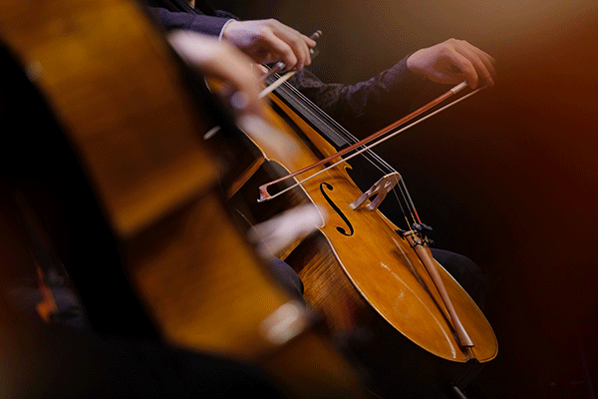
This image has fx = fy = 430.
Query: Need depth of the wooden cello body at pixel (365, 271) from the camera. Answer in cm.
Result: It's roughly 88.1 cm from the lens.
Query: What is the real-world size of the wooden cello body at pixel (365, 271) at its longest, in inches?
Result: Roughly 28.1 in at its longest.
